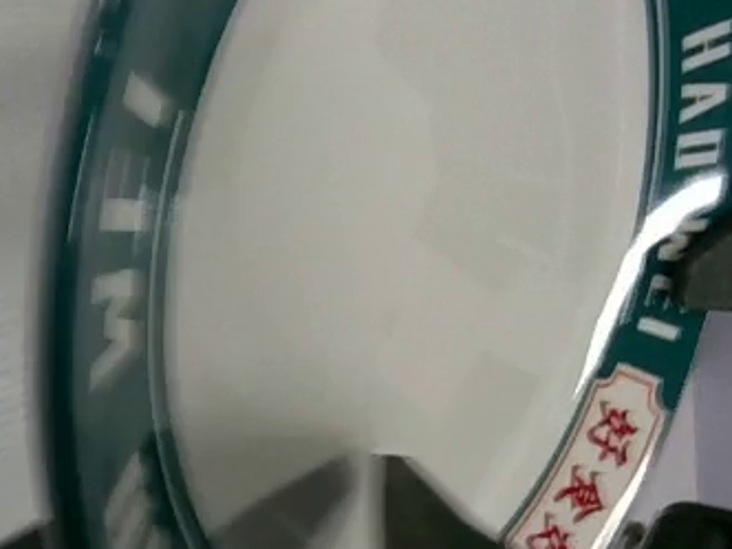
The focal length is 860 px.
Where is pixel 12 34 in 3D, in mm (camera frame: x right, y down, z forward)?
(-143, -97, 350)

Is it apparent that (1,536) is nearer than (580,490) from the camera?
No

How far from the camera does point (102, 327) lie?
0.249 feet

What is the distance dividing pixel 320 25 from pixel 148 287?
0.169 feet

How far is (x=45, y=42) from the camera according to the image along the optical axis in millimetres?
360

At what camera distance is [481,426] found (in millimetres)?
177

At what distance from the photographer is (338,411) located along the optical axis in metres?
0.14

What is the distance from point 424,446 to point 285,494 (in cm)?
4.2

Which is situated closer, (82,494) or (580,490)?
(82,494)

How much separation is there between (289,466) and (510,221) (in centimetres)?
7.3

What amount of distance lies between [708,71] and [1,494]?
0.999 ft

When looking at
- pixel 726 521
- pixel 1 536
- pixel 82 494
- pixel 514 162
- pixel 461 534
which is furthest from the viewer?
pixel 726 521

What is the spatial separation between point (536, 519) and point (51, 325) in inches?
6.11

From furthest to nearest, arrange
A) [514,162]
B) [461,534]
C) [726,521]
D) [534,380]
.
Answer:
[726,521], [534,380], [514,162], [461,534]

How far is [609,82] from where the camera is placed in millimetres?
188

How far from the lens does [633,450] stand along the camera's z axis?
0.715 ft

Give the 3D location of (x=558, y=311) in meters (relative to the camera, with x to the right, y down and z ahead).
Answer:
(0.043, 0.009, 0.197)

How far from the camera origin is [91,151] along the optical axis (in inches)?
2.69

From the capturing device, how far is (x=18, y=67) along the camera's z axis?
13.86 inches

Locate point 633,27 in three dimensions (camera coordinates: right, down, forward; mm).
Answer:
(54, -50, 186)

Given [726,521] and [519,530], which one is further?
[726,521]

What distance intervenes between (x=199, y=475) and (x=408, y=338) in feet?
0.18

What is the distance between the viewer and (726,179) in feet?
0.73
